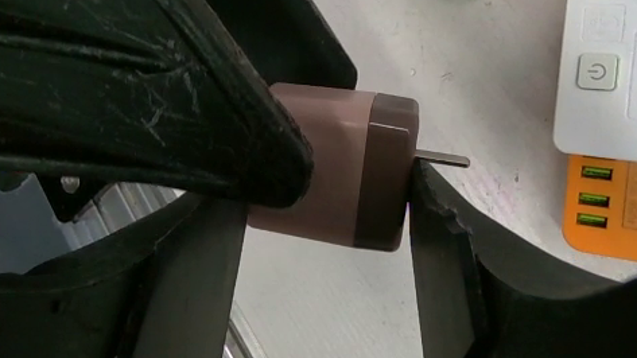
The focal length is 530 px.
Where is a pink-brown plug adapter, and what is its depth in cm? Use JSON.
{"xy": [361, 133], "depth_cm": 13.6}
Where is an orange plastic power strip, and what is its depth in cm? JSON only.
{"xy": [625, 207], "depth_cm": 23.2}
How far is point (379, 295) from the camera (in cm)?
31.2
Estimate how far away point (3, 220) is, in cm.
45.8
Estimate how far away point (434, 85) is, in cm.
29.8
